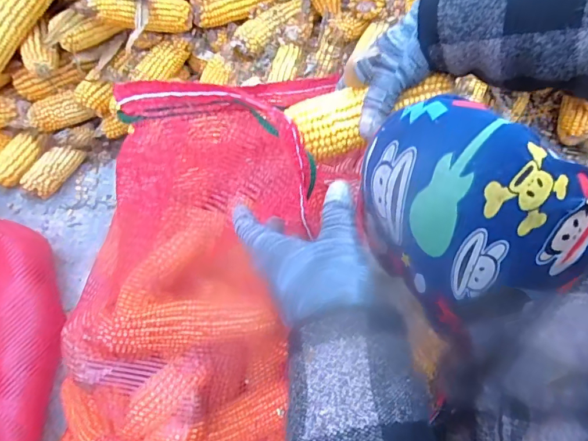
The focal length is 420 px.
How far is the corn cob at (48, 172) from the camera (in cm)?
71.7
